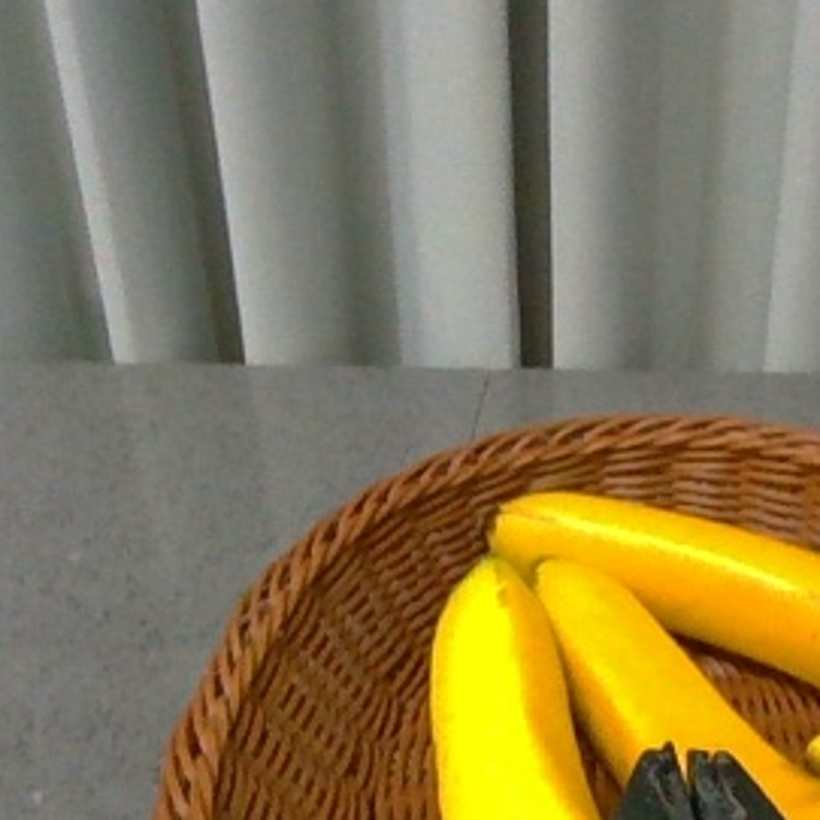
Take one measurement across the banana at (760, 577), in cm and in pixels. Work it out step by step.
Physical size ≈ 4.1 cm
Opposite edges: (729, 649), (777, 538)
Apparent size = sqrt((777 - 729)^2 + (649 - 538)^2) = 121 px
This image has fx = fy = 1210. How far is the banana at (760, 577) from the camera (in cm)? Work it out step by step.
Distance from the camera = focal length * physical size / apparent size = 1210 * 4.1 / 121 = 41.0 cm
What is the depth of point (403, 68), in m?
0.61
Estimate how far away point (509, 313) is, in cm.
66.0
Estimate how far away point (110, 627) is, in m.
0.46
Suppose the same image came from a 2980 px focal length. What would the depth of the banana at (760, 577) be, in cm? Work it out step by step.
Distance from the camera = focal length * physical size / apparent size = 2980 * 4.1 / 121 = 101.0 cm
